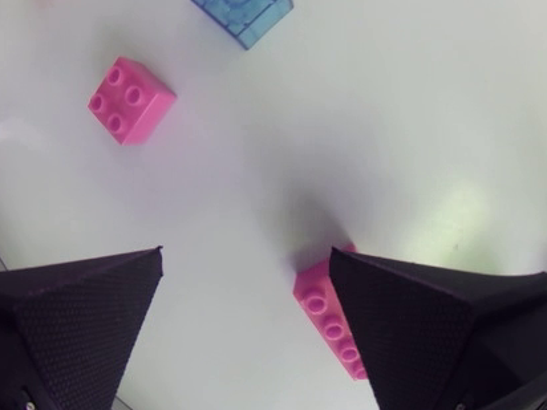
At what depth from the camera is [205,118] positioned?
0.438ft

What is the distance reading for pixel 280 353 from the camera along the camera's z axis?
15.5 centimetres

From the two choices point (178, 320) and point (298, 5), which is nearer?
point (298, 5)

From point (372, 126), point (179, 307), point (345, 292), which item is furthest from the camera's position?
point (179, 307)

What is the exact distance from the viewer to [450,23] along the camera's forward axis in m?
0.104

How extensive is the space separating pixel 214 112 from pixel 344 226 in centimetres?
7.9

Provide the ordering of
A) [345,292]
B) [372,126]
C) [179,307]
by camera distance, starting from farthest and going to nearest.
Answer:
[179,307] → [372,126] → [345,292]

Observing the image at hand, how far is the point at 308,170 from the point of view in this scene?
0.131 m

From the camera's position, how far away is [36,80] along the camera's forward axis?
0.147m

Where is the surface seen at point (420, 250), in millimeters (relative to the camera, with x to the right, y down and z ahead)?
(69, 22, 130)

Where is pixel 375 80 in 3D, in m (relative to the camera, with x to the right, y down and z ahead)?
(0.045, -0.053, 0.117)

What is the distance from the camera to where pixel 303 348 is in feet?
0.498

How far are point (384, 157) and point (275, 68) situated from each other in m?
0.061

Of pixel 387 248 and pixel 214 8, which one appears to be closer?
pixel 214 8

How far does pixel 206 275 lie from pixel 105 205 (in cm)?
7.1

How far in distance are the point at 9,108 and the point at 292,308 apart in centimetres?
24.3

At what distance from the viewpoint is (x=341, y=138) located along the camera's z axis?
126 mm

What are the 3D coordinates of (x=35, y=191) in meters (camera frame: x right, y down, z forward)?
(-0.167, -0.005, 0.165)

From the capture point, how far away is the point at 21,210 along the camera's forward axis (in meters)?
0.173

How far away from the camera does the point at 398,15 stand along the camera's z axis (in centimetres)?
10.8

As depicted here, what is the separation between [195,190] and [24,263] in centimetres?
18.3

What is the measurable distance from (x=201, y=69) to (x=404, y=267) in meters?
0.118

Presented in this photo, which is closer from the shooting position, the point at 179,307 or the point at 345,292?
the point at 345,292
